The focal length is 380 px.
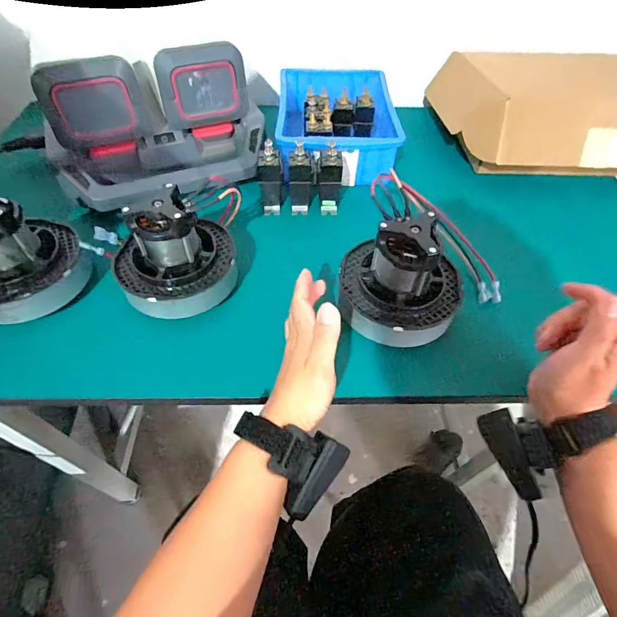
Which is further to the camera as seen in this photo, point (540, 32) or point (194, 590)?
point (540, 32)

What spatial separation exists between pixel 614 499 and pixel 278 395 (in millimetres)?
263

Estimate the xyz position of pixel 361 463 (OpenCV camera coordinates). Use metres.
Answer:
(0.164, 0.475, 1.160)

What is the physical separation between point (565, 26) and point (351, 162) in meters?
0.720

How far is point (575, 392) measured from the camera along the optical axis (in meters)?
0.300

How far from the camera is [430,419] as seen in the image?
106.3cm

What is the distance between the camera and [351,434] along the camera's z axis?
1180 mm

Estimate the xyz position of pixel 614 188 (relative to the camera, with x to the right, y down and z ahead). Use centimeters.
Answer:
(45.3, -17.9, 56.2)

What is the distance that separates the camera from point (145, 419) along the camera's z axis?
3.296ft

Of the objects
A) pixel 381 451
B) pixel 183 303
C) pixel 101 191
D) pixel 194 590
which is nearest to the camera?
pixel 194 590

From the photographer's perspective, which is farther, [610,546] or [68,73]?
[68,73]

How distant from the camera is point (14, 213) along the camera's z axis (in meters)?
0.372

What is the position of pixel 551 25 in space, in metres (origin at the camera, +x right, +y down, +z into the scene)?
(0.548, -0.638, 0.855)

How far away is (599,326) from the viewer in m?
0.290

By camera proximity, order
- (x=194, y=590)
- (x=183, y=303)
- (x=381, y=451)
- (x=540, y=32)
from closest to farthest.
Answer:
(x=194, y=590) < (x=183, y=303) < (x=540, y=32) < (x=381, y=451)

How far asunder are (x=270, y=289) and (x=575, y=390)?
34.9cm

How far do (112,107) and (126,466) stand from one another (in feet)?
2.723

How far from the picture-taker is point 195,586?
235 mm

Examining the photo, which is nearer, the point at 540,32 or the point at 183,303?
the point at 183,303

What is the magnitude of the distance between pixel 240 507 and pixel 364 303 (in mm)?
212

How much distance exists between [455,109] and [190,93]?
1.283 ft

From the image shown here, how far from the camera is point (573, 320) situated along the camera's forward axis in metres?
0.318

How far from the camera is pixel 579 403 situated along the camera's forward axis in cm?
30.1
